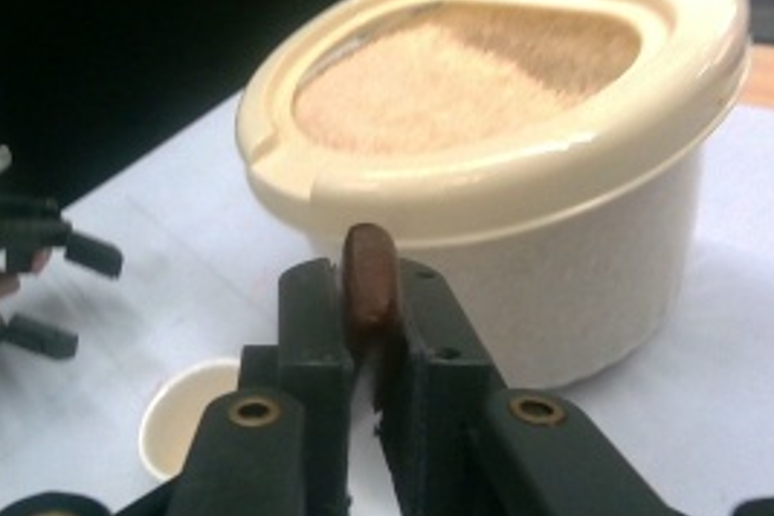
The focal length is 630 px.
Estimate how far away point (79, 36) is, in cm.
115.8
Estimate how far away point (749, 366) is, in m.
0.272
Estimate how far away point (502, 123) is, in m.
0.242
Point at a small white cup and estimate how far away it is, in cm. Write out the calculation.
Location: (204, 381)
Edges: (146, 463), (216, 360)
Apparent size = √((216 - 146)² + (463 - 360)²) = 125 px
Actual size ≈ 5.4 cm
Depth = focal length × actual size / apparent size = 630 × 5.4 / 125 = 27.2 cm
